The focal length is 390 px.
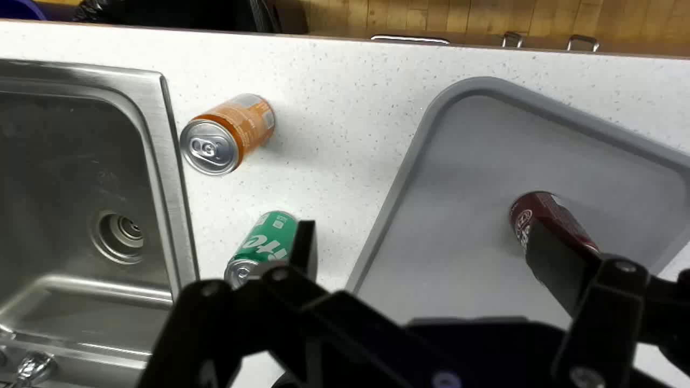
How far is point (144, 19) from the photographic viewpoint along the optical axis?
78.4 centimetres

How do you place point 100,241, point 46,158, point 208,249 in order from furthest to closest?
point 100,241
point 46,158
point 208,249

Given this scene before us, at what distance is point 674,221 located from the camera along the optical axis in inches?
16.41

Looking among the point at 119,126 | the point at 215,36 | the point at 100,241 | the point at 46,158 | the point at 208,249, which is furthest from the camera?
the point at 100,241

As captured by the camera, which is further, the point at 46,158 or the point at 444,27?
the point at 444,27

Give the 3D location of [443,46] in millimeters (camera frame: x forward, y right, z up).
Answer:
(379, 92, 138)

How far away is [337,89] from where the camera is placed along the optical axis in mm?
411

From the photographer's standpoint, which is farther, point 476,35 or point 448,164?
point 476,35

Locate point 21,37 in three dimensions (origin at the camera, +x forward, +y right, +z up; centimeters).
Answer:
(43.8, -36.4, 16.9)

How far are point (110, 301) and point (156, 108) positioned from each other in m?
0.472

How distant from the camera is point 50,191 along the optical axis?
0.685 m

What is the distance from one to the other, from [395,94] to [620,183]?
251 millimetres

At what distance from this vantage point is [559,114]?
38.3 centimetres

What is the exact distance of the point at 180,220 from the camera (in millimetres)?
510

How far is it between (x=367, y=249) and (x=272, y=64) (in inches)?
9.34

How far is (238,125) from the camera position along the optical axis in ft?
1.152

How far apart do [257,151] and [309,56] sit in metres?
0.124

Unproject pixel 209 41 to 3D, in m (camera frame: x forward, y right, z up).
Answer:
(0.409, -0.144, 0.154)

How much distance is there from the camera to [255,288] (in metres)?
0.113

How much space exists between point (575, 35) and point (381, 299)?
1.085 metres

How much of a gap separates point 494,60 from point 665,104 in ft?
0.547

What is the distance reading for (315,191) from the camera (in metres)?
0.465
